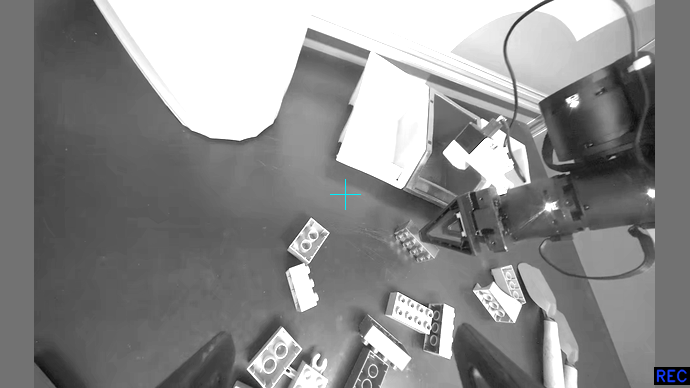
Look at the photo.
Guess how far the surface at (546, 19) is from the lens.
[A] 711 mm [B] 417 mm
[B] 417 mm

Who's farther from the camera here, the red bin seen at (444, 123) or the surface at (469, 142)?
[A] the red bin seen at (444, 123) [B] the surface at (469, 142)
[A] the red bin seen at (444, 123)

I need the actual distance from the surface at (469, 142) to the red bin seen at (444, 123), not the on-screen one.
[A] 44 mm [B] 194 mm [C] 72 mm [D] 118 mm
[B] 194 mm

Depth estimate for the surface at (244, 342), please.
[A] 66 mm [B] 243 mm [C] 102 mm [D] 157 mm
[B] 243 mm

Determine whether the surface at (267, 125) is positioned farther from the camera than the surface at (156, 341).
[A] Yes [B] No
[A] Yes

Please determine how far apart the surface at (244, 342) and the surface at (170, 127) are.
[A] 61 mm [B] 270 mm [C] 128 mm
[B] 270 mm

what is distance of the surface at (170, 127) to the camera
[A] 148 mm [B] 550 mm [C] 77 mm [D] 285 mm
[D] 285 mm

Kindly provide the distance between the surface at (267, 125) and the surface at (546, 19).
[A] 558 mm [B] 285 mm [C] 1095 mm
[A] 558 mm

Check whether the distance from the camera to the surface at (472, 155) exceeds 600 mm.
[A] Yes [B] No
[B] No

